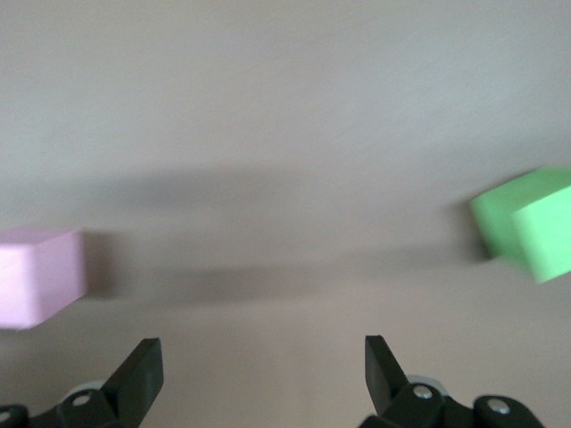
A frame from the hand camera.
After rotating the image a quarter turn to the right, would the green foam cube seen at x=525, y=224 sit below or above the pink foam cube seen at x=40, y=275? below
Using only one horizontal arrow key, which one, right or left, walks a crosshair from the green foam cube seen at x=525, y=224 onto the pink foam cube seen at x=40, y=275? left
